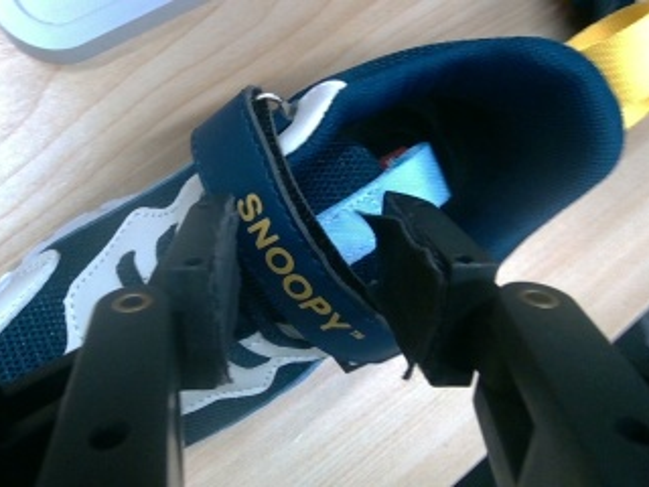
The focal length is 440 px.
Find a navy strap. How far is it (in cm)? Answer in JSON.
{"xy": [297, 266], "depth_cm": 9.0}
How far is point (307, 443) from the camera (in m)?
0.19
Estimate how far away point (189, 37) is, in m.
0.18
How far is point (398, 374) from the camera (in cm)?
20.7
